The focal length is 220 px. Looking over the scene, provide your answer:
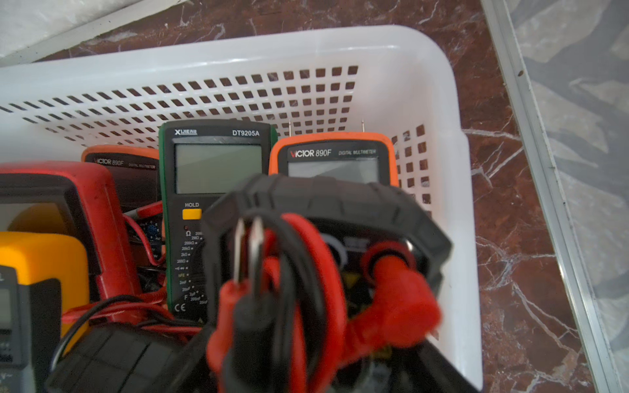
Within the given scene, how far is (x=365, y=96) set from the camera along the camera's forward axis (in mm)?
166

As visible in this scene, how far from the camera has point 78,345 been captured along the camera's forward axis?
0.301ft

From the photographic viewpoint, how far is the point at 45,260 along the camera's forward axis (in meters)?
0.113

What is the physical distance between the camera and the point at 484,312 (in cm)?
23.3

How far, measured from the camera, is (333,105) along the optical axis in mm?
176

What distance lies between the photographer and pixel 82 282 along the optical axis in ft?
0.427

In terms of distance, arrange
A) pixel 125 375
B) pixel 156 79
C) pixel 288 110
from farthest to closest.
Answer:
pixel 288 110 → pixel 156 79 → pixel 125 375

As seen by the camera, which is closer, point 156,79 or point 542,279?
point 156,79

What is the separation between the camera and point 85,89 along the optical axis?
144mm

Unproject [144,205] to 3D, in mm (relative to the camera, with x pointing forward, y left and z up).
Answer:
(194, 142, -7)

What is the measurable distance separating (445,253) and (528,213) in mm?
240

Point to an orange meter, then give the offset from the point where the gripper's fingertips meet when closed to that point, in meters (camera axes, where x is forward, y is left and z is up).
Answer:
(335, 153), offset (0.042, -0.017, 0.076)

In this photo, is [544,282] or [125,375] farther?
[544,282]

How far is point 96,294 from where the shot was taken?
150 mm

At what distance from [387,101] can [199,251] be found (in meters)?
0.171

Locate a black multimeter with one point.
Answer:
(323, 200)

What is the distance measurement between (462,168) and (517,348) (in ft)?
0.775

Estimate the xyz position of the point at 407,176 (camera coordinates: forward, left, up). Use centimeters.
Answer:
(15.9, -7.2, 1.4)

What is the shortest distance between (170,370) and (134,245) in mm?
155
